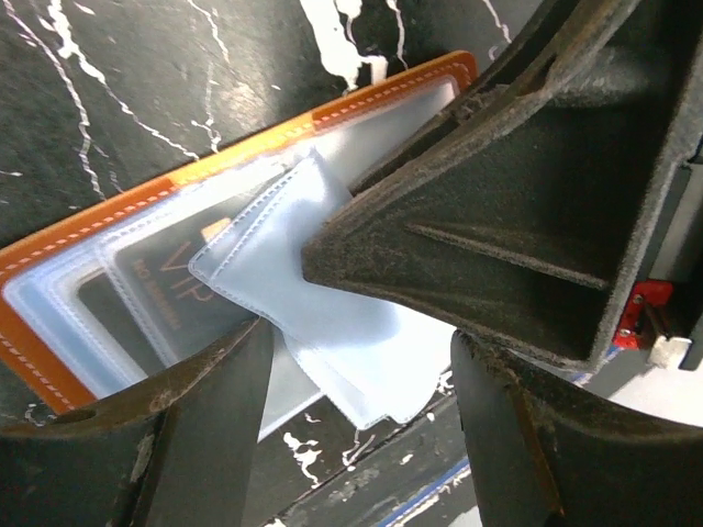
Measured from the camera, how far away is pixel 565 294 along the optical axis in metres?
0.109

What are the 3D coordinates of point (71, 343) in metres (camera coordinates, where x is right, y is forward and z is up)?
(-0.078, 0.134, -0.022)

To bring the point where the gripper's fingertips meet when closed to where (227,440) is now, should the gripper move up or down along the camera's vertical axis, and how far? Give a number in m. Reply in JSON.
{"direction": "down", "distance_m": 0.020}

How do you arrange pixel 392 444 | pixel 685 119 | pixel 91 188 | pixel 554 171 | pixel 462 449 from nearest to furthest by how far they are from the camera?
1. pixel 685 119
2. pixel 554 171
3. pixel 91 188
4. pixel 392 444
5. pixel 462 449

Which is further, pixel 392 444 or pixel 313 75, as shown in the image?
pixel 392 444

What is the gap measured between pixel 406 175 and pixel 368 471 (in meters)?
0.184

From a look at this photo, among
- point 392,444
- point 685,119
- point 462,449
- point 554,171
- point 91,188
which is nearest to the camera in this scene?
point 685,119

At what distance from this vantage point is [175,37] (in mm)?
115

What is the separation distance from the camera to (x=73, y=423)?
0.067 metres

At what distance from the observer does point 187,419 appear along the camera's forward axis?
81 mm

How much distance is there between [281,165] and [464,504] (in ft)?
0.879

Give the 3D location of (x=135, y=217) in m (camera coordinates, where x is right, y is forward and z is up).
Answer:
(-0.057, 0.128, 0.012)

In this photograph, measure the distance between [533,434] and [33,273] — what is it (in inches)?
4.79

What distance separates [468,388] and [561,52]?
0.261ft

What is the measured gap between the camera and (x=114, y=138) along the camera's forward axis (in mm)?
118

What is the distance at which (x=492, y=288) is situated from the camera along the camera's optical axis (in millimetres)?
116

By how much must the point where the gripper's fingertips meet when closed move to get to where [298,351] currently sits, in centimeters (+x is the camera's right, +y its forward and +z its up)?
(-1.9, 0.3, -0.9)

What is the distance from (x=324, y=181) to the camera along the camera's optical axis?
141mm

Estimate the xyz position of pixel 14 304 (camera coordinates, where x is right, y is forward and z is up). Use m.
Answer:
(-0.086, 0.122, -0.011)

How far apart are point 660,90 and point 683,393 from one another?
1.571ft

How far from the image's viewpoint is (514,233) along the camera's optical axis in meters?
0.106

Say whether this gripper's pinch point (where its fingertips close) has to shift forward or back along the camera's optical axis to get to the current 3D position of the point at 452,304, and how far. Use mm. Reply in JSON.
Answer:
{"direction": "back", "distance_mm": 29}

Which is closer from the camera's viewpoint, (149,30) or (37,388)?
(149,30)

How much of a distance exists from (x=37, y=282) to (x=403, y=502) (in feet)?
0.750

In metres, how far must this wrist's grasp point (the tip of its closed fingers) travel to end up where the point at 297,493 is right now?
0.115

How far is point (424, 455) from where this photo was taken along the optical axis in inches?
10.28

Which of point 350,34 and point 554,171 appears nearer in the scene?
point 554,171
